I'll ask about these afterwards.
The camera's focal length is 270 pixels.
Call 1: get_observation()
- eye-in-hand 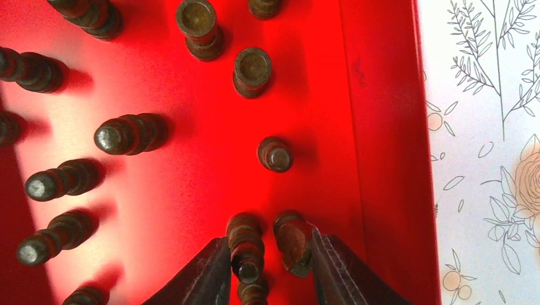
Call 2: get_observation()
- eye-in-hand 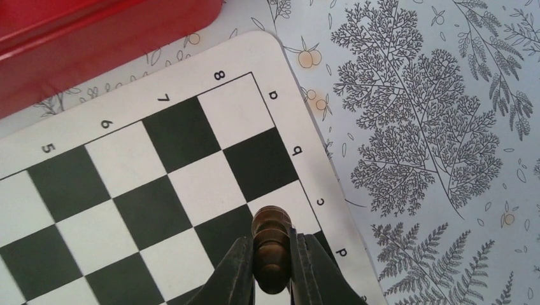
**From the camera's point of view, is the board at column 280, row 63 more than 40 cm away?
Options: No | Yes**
No

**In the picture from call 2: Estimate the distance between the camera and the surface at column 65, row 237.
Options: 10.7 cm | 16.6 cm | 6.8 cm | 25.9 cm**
16.6 cm

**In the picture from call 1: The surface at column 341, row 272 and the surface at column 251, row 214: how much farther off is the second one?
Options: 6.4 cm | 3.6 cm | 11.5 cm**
6.4 cm

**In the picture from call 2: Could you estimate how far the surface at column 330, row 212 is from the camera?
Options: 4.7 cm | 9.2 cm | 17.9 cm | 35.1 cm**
17.9 cm

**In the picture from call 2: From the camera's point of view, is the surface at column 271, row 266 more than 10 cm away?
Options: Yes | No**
No

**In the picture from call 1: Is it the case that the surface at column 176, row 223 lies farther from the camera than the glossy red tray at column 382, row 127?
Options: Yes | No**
Yes

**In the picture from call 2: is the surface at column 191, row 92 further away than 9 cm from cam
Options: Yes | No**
Yes

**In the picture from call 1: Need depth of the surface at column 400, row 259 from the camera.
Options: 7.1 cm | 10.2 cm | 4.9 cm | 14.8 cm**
10.2 cm

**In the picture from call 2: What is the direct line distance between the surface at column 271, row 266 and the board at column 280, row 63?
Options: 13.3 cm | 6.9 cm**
13.3 cm

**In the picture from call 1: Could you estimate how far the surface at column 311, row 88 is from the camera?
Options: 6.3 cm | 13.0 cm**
13.0 cm

